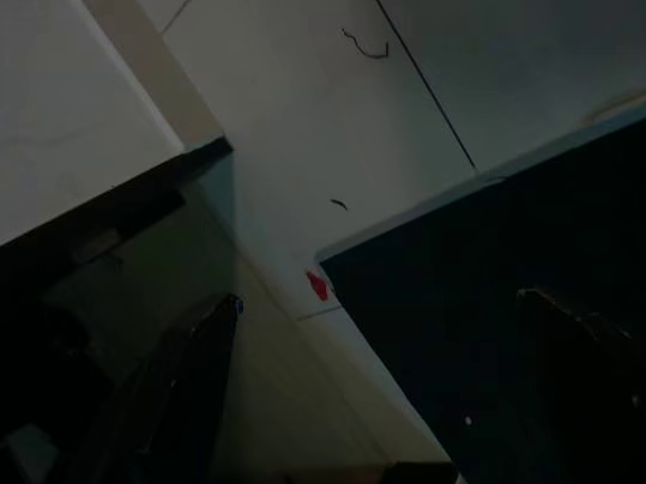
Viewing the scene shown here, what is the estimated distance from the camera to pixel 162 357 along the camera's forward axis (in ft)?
0.260

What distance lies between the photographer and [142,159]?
0.801m

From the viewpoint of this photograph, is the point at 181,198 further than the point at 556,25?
Yes

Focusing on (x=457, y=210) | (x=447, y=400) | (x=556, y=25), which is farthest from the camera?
(x=447, y=400)

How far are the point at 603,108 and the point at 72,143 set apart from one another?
2.343 feet

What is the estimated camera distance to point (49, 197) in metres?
0.673

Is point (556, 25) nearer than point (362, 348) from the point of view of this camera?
Yes

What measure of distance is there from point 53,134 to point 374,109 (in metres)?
0.463

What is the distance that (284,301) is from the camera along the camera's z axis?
103.0 centimetres

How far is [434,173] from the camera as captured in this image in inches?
27.37

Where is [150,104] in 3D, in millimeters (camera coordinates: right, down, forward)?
(-290, -232, 836)

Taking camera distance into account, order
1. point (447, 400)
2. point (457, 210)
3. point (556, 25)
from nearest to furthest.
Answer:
point (556, 25) → point (457, 210) → point (447, 400)

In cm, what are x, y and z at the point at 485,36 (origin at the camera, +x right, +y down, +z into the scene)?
(19.5, -24.6, 57.0)

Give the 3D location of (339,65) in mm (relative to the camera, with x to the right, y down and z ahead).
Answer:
(25, -253, 696)

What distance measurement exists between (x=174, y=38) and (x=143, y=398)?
2.903 feet

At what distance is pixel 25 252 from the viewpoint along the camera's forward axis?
62.2cm

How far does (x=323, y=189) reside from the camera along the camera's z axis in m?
0.828

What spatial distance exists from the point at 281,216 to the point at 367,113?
0.932ft

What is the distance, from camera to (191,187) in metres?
1.014

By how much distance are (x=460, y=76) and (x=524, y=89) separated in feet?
0.266

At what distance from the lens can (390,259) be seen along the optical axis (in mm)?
824

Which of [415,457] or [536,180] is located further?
[415,457]

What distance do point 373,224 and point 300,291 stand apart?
0.258m
